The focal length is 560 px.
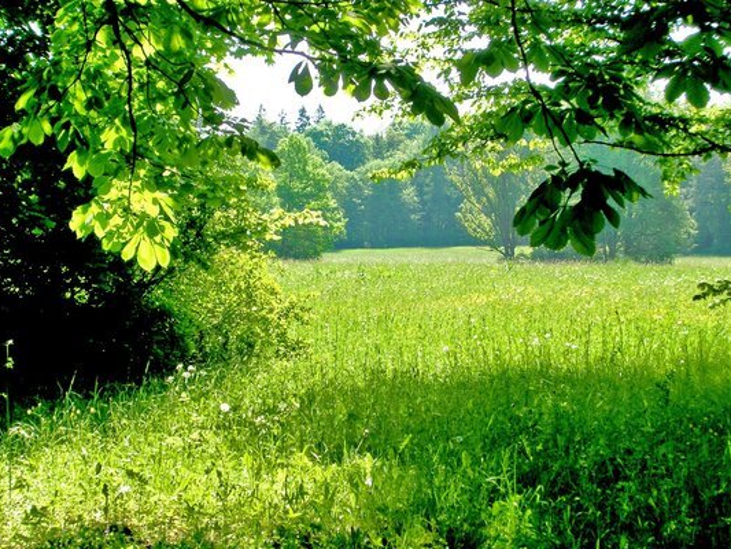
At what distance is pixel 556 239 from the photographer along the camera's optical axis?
1.66 meters

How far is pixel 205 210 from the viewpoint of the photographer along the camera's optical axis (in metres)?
7.14

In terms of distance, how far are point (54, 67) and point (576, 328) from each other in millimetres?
9213

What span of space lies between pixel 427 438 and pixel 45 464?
299 cm

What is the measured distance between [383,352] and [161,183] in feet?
16.4

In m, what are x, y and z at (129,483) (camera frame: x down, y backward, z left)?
(1.39, -3.69, 1.57)

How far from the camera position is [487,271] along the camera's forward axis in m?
27.3

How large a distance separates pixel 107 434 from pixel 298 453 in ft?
6.52

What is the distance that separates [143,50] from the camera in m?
2.90

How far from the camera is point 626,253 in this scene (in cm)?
5594

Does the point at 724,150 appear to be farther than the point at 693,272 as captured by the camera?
No

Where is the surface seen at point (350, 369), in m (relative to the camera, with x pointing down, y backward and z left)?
(1.29, -7.58, 0.21)

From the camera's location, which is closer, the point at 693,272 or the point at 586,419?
the point at 586,419

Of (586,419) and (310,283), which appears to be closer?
(586,419)

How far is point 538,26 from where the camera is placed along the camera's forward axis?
2.14m

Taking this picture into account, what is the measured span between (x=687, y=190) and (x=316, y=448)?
8551 centimetres

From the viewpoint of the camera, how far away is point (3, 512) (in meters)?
3.32

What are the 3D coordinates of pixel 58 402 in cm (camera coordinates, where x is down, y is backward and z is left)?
(134, -575, 320)

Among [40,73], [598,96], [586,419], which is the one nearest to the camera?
[598,96]

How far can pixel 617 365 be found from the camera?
6859mm

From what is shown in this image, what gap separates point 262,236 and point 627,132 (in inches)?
252

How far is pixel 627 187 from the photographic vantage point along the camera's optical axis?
1.66 m

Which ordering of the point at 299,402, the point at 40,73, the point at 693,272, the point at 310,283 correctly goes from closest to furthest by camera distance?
the point at 40,73 < the point at 299,402 < the point at 310,283 < the point at 693,272
